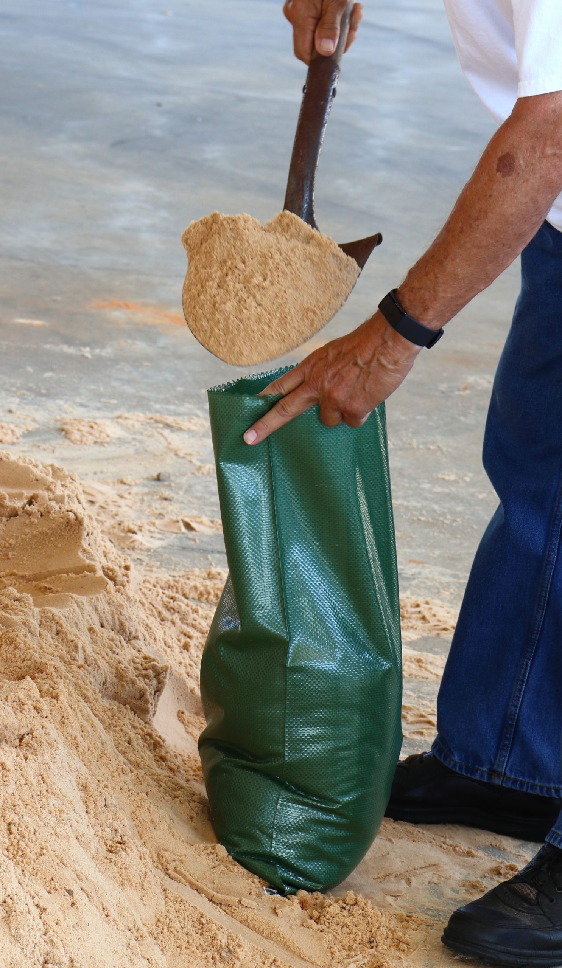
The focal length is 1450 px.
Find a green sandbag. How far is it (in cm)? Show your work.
Position in the image: (299, 645)
Opposite edges: (284, 370), (303, 889)
Size in the image = √((303 − 284)² + (889 − 370)²) = 519 px
True size ≈ 56.0 cm
Depth = focal length × true size / size in the image = 1450 × 56.0 / 519 = 156.5 cm
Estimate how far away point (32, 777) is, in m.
1.431
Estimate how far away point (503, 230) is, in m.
1.359
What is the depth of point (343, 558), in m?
1.555
